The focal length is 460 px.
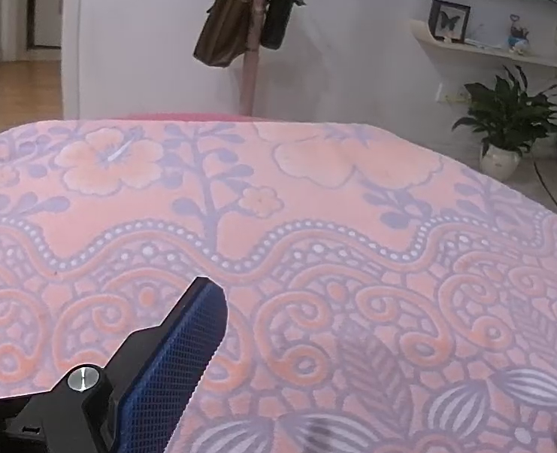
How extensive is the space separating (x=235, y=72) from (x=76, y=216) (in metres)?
1.51

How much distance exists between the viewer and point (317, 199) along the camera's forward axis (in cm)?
31.8

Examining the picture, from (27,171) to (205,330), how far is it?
26.2 centimetres

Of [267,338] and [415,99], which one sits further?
[415,99]

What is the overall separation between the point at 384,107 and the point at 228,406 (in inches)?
74.18

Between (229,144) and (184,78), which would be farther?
(184,78)

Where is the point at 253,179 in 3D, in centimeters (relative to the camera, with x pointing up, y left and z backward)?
(3.3, 1.8, -33.1)

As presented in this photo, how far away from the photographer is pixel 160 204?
0.30 m

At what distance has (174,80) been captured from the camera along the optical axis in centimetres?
165.6

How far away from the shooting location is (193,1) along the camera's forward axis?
1.49 metres

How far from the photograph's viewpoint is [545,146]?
2233 mm

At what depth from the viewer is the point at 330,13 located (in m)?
1.63

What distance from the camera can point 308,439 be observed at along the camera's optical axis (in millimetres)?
176

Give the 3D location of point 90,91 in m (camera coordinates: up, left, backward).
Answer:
(0.474, 0.742, -1.622)

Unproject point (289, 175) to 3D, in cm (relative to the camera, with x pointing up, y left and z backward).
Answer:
(3.7, -0.8, -33.9)

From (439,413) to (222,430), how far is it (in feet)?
0.31

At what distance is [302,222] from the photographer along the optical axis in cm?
29.6

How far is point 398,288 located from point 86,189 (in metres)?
0.21

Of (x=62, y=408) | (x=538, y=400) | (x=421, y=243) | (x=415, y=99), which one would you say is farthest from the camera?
(x=415, y=99)

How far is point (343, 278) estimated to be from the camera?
0.847ft

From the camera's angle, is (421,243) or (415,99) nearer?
(421,243)

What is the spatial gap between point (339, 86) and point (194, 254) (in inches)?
66.50

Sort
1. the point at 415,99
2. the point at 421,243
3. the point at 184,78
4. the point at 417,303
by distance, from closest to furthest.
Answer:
the point at 417,303, the point at 421,243, the point at 184,78, the point at 415,99
